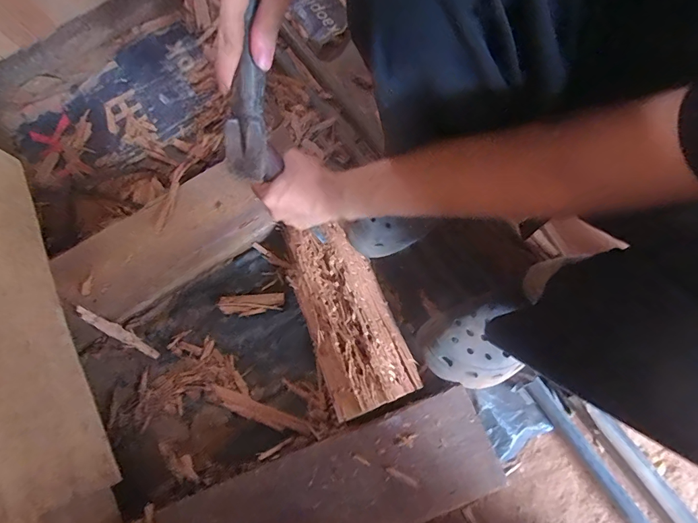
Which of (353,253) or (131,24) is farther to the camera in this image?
(131,24)

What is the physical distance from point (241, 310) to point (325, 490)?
0.876 ft

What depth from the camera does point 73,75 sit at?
733mm

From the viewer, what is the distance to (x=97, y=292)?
1.771 feet

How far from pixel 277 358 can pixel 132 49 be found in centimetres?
65.8

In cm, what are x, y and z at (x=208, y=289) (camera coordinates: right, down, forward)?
(-21.3, 4.2, 59.5)

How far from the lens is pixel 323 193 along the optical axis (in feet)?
1.366

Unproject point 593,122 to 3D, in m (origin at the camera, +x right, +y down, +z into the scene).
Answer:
(0.142, -0.081, 0.229)

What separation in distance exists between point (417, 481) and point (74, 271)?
0.520 meters

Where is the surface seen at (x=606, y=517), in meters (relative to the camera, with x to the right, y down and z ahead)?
(0.327, 0.325, 0.498)

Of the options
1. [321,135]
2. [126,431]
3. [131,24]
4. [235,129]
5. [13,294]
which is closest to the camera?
[235,129]

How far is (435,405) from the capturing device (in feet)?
1.506

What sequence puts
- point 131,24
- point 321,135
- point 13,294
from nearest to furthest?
point 13,294 → point 321,135 → point 131,24

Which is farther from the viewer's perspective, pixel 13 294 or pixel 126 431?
pixel 126 431

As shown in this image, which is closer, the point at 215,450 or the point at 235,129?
the point at 235,129

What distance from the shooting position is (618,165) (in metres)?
0.220

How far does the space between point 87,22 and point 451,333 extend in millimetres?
828

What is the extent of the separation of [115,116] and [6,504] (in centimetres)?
62.5

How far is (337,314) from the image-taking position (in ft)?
1.666

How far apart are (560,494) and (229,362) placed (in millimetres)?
473

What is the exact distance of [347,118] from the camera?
662 millimetres

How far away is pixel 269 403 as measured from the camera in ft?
1.746

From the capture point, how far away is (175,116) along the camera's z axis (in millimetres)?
711
